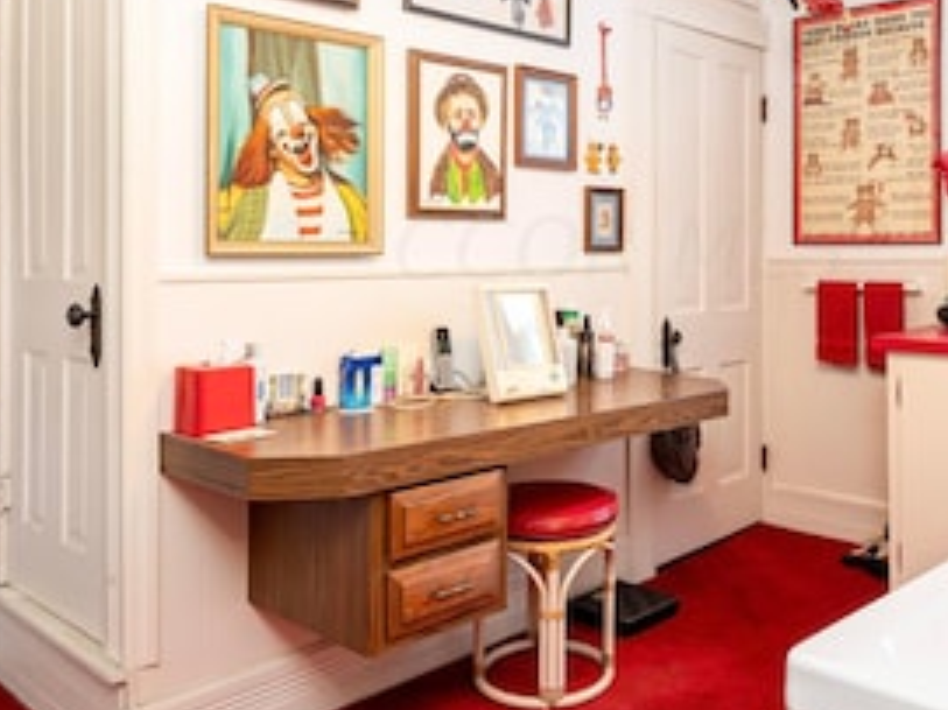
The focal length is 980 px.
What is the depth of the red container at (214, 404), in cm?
223.2
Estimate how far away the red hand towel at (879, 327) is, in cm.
387.9
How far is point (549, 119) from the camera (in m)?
3.19
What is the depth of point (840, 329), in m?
3.98
